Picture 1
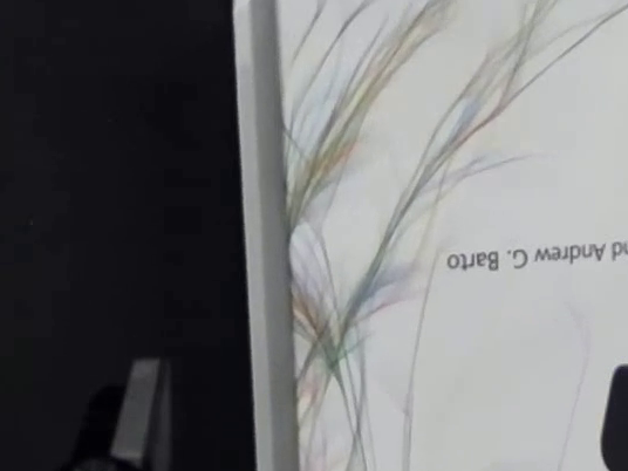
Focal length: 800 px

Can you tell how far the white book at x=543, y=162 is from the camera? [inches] 8.3 in.
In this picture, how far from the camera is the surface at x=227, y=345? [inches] 8.7 in.
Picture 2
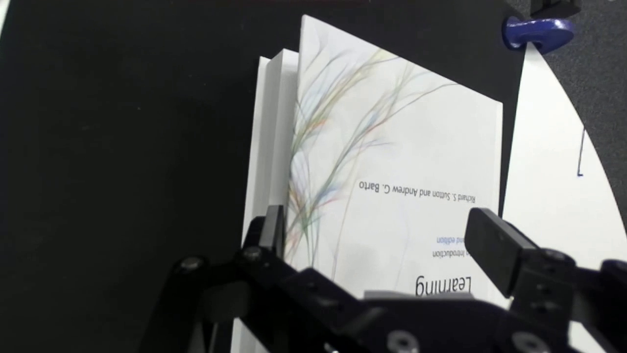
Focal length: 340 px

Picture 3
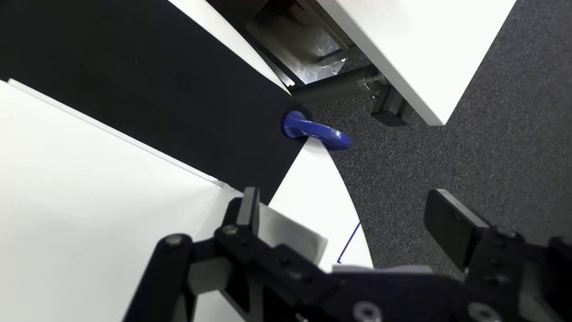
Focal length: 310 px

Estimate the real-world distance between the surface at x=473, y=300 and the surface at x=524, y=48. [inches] 85.8 in.
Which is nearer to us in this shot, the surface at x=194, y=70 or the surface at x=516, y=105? The surface at x=194, y=70.
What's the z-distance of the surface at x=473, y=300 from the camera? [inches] 2.9 in.
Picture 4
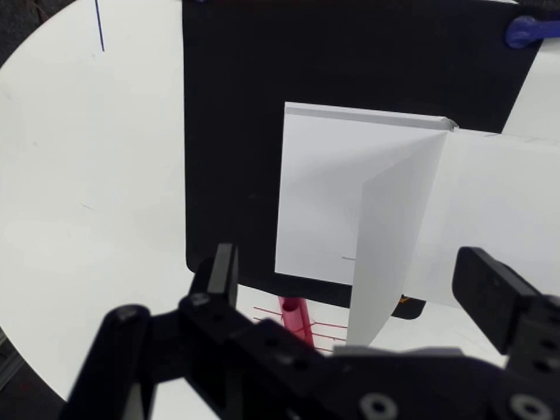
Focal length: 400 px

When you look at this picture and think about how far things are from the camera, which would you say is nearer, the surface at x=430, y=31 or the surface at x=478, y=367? The surface at x=478, y=367.
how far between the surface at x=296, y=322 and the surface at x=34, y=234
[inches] 18.1 in.
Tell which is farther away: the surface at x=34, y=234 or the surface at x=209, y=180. The surface at x=34, y=234.
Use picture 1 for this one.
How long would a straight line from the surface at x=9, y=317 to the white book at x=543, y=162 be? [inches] 5.6 in.
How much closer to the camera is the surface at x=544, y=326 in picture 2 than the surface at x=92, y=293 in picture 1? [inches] 5.3 in.
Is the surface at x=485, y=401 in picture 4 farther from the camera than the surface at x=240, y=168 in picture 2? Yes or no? No.
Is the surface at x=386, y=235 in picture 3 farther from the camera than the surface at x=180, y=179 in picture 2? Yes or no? Yes.
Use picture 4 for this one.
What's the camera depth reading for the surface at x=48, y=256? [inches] 26.8 in.
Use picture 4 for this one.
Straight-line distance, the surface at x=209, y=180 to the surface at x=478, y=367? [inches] 19.3 in.
